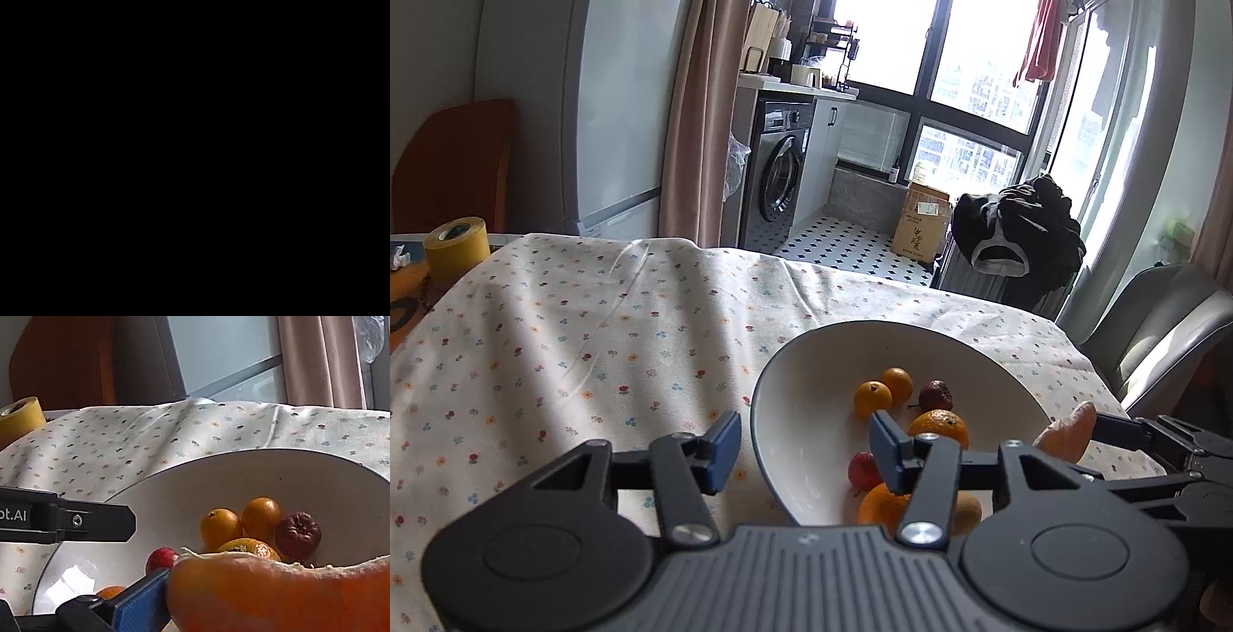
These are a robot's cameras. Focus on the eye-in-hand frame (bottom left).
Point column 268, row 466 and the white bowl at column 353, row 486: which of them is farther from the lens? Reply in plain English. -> Out of point column 268, row 466 and the white bowl at column 353, row 486, the one further from the camera is point column 268, row 466.
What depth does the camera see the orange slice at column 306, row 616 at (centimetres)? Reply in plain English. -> In this image, the depth of the orange slice at column 306, row 616 is roughly 10.5 centimetres.
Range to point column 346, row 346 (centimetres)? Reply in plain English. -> The distance between the lens and point column 346, row 346 is 120.6 centimetres.
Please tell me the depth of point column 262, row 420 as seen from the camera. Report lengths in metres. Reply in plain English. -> From the lens, point column 262, row 420 is about 0.434 metres away.
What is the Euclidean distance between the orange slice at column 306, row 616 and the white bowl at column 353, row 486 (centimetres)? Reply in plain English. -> Going straight from the orange slice at column 306, row 616 to the white bowl at column 353, row 486 covers 15.6 centimetres.
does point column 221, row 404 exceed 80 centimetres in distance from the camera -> No
